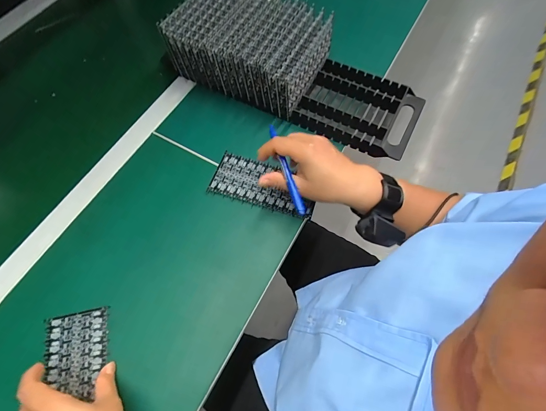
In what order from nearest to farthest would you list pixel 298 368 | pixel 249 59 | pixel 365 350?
pixel 365 350
pixel 298 368
pixel 249 59

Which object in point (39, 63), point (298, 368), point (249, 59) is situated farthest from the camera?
point (39, 63)

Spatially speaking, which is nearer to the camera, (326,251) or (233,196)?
(233,196)

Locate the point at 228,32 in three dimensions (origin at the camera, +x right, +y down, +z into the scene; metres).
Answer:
(-0.070, -0.273, 0.465)

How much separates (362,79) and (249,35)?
210mm

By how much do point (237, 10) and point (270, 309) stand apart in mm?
922

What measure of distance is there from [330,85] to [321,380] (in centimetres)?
45.4

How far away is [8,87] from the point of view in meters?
0.607

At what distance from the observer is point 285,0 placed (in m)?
0.487

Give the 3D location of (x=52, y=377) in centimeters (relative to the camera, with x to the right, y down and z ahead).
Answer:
(-26.5, 20.6, 35.5)

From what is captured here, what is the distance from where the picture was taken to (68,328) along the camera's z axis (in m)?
0.378

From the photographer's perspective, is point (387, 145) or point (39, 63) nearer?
point (387, 145)

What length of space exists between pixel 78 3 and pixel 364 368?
3.319ft

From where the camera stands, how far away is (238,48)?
17.41 inches

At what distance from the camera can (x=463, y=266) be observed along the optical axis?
25.6 centimetres

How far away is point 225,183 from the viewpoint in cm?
45.9

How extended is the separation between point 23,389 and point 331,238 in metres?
0.577

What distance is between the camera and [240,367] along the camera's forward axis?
59.0 centimetres

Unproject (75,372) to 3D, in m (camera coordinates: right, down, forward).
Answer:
(-0.240, 0.202, 0.358)

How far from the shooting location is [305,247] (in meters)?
0.725

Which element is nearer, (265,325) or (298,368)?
(298,368)

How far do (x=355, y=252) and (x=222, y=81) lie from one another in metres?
0.475

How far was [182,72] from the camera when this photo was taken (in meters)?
0.528
